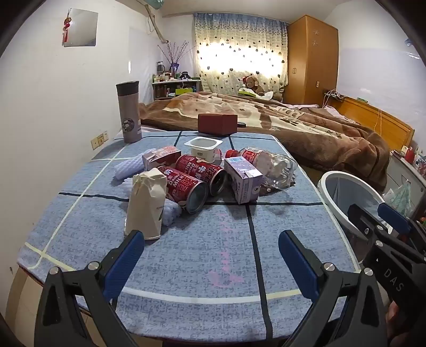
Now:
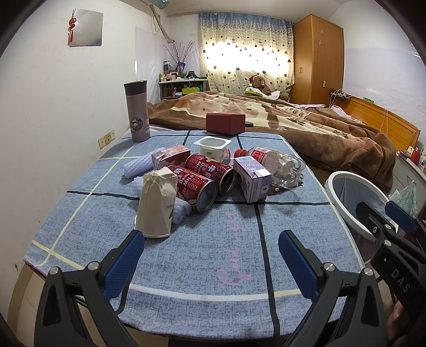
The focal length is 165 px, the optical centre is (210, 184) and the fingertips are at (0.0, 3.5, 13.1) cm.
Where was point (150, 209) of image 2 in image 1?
[139, 211]
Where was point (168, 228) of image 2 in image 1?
[158, 230]
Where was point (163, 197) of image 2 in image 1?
[152, 199]
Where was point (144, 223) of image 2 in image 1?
[133, 224]
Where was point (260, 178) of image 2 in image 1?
[251, 178]
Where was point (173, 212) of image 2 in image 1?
[163, 214]
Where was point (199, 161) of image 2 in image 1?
[189, 162]
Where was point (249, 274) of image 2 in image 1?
[240, 276]
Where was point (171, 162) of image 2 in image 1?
[161, 163]
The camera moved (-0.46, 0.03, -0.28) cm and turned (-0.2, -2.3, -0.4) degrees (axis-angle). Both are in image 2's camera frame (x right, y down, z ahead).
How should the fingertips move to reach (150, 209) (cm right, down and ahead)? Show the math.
In image 1: (139, 211)
Lens distortion: small
Without the rotation = (139, 211) rotated by (0.2, 2.3, 0.4) degrees = (147, 210)
Parallax in x = 147 - 150 = -3 px, too small to triangulate
Depth by eye ≈ 18.9 cm
Right of the camera ≈ -7.4 cm
Down from the camera ≈ 3.0 cm
Offset = (right, down, depth) - fingertips = (-7.4, 3.0, 18.9) - (0.0, 3.5, 13.1) = (-7.4, -0.5, 5.8) cm
Between the fingers? no
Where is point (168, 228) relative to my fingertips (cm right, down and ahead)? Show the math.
In image 1: (158, 230)
Lens distortion: small
Without the rotation = (158, 230) rotated by (0.2, 2.3, 0.4) degrees = (165, 229)
Parallax in x = 165 - 168 = -3 px, too small to triangulate
Depth by eye ≈ 20.6 cm
Right of the camera ≈ -5.5 cm
Down from the camera ≈ 5.7 cm
Offset = (right, down, depth) - fingertips = (-5.5, 5.7, 20.6) - (0.0, 3.5, 13.1) = (-5.5, 2.2, 7.5) cm
Between the fingers? no
